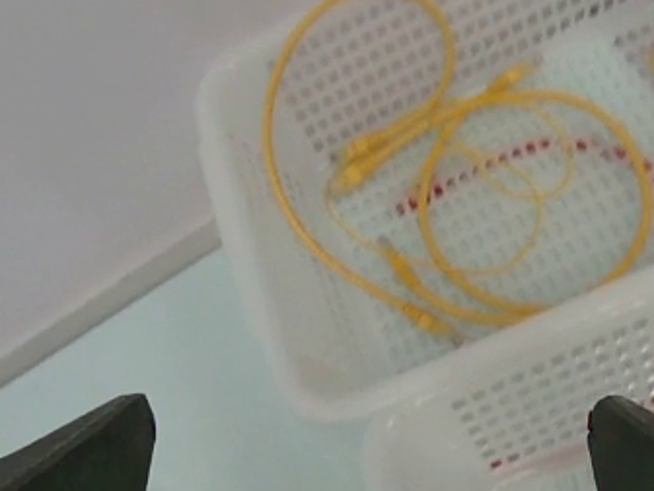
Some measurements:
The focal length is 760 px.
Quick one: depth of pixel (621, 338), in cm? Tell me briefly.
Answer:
Along the camera's viewing axis, pixel (621, 338) is 35.3 centimetres out.
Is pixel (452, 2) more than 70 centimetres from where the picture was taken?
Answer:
nope
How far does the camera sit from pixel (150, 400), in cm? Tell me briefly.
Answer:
The camera sees pixel (150, 400) at a depth of 54.0 centimetres.
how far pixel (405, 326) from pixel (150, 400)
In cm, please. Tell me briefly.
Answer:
Pixel (405, 326) and pixel (150, 400) sit about 19.4 centimetres from each other.
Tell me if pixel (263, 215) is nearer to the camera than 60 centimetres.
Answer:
yep
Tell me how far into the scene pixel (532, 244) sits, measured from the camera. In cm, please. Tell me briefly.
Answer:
Looking through the camera, pixel (532, 244) is about 47.1 centimetres away.
